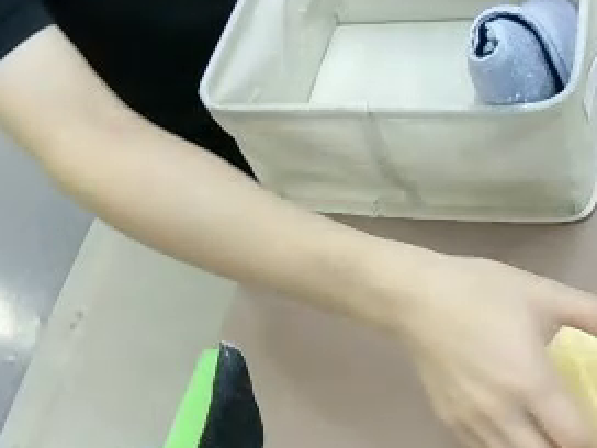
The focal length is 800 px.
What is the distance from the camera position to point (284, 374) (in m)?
0.605

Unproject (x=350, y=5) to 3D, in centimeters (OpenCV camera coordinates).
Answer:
(4.8, -20.8, 74.2)

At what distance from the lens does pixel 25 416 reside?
1807 mm

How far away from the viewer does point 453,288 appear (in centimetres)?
42.9

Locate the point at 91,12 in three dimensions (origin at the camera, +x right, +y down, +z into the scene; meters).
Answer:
(-0.188, -0.184, 0.679)

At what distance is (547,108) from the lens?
46.8cm

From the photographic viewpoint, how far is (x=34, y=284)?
6.632 ft

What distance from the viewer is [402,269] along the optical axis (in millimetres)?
444

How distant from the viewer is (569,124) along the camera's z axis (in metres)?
0.489

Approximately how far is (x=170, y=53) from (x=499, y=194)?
0.373 m

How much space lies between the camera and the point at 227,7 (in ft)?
2.609

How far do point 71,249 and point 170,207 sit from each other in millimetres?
1619

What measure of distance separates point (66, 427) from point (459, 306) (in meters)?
1.520

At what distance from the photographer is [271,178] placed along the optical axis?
2.106ft

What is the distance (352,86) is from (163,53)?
192 millimetres

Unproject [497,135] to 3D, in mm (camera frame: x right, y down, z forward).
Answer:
(128, -56, 502)
